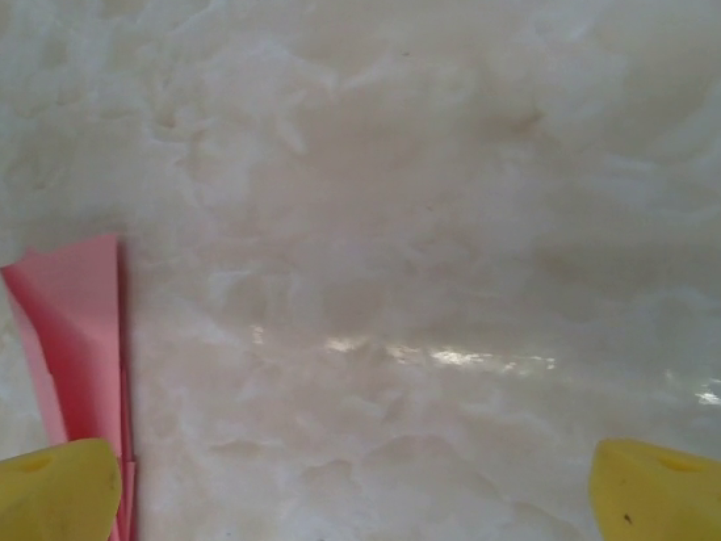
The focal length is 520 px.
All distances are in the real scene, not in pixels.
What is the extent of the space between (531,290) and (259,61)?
13.8cm

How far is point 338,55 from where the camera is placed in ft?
0.628

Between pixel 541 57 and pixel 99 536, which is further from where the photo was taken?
pixel 541 57

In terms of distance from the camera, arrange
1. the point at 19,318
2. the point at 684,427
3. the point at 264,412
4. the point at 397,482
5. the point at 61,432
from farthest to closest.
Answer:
the point at 19,318 → the point at 61,432 → the point at 264,412 → the point at 397,482 → the point at 684,427

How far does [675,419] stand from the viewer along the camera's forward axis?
0.446 ft

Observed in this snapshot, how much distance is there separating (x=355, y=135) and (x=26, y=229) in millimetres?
174

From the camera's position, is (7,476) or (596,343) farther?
(596,343)

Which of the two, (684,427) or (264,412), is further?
(264,412)

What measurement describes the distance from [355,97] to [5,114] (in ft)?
0.660

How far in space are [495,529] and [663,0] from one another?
0.531ft

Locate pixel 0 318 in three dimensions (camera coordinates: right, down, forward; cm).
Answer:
(-17.4, 2.3, 24.5)

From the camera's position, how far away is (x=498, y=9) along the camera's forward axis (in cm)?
17.0

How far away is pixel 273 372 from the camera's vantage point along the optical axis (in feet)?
0.602

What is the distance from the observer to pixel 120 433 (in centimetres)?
20.7

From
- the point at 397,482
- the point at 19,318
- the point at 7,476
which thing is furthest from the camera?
the point at 19,318

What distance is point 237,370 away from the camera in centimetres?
19.0

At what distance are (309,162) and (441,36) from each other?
2.49 inches

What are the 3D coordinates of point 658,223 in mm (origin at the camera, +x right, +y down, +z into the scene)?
(83, -13, 144)

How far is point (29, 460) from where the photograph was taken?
0.081 metres

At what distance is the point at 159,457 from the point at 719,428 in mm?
185

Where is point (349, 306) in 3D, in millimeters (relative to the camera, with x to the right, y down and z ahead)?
(-4, 12, 176)

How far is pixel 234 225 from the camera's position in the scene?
0.652 ft

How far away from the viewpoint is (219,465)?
0.187m
